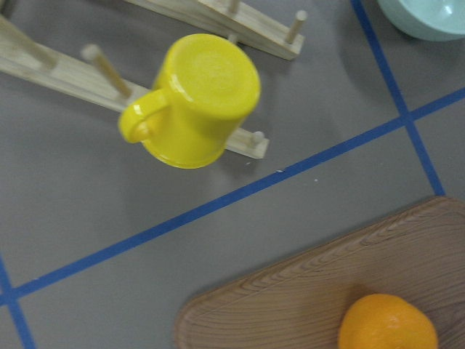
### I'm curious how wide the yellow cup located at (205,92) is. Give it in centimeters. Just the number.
5.9

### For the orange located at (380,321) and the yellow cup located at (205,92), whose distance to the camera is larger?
orange

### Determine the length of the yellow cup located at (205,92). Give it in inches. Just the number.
3.8

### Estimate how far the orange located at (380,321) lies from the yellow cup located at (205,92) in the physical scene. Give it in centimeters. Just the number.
21.4

